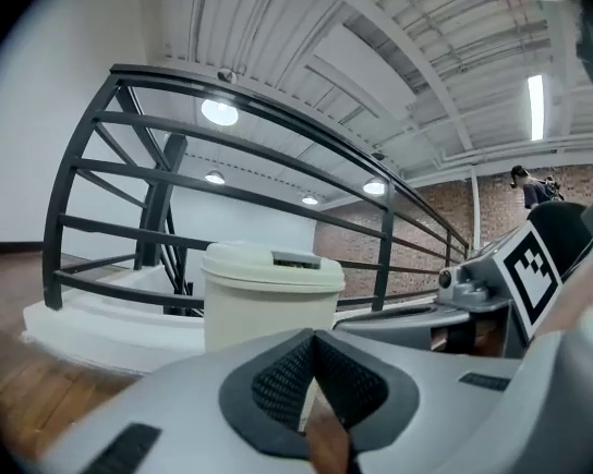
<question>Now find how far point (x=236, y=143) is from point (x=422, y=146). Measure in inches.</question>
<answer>It comes to 166.8 inches.</answer>
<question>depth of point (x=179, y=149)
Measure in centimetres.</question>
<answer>Looks like 133.0 centimetres.</answer>
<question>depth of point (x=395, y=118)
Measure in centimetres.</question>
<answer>Its depth is about 224.3 centimetres.</answer>
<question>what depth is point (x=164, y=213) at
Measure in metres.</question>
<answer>I'd estimate 1.292 metres.</answer>
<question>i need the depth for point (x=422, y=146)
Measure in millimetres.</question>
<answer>2895 millimetres or so.</answer>
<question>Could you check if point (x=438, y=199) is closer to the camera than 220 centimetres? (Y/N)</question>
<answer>N</answer>
